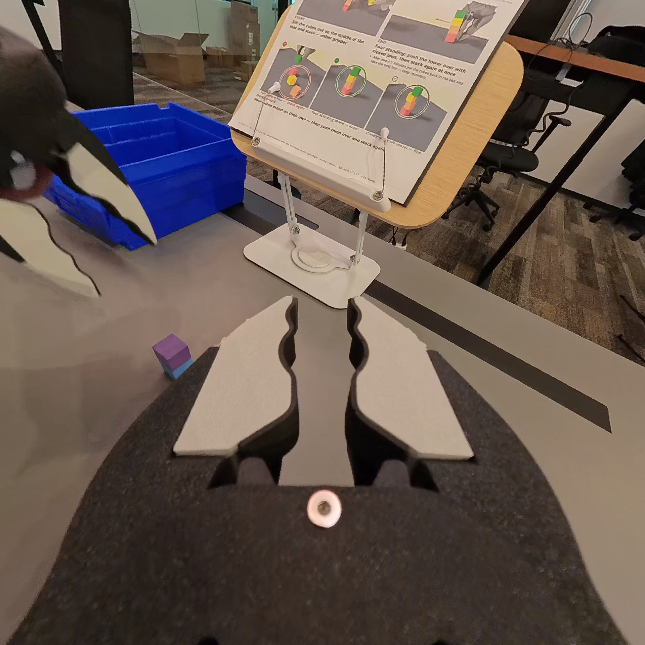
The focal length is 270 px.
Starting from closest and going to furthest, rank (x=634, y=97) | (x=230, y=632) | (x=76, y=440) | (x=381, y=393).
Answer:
(x=230, y=632) → (x=381, y=393) → (x=76, y=440) → (x=634, y=97)

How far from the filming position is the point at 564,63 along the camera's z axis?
1.020 metres

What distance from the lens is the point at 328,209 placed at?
84.89 inches

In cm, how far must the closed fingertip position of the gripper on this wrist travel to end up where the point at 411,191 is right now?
26.4

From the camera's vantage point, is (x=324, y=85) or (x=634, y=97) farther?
(x=634, y=97)

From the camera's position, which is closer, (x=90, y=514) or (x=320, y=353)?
(x=90, y=514)

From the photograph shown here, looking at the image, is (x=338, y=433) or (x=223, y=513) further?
(x=338, y=433)

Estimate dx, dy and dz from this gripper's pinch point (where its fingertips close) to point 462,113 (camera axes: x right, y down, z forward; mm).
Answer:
(167, -239, 180)

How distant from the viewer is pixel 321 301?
0.444m

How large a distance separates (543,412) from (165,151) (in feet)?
2.792

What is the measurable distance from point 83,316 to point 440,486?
45.3 centimetres

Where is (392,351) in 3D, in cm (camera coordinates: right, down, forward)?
(2.4, 1.0, 9.2)

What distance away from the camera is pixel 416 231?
215.3 centimetres

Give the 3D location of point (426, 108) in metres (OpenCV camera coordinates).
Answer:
(0.127, -0.263, 0.332)

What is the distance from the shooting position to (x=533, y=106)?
82.37 inches

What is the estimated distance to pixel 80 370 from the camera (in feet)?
1.016

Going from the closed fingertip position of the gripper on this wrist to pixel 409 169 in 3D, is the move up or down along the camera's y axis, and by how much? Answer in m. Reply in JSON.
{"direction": "up", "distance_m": 0.178}

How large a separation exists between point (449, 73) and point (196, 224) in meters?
0.458

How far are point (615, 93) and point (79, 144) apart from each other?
163.7 centimetres

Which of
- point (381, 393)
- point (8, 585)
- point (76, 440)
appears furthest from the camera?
point (76, 440)

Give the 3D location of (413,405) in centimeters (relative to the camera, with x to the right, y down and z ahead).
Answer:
(2.5, 2.3, 7.3)

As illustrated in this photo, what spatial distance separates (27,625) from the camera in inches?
1.57

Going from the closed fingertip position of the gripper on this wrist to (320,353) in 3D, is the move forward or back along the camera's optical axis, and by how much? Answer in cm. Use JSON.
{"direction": "forward", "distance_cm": 23.7}

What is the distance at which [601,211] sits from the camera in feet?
10.485

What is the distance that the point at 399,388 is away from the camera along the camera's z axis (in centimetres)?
7.8

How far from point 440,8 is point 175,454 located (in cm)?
53.1

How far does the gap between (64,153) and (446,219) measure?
8.695 feet
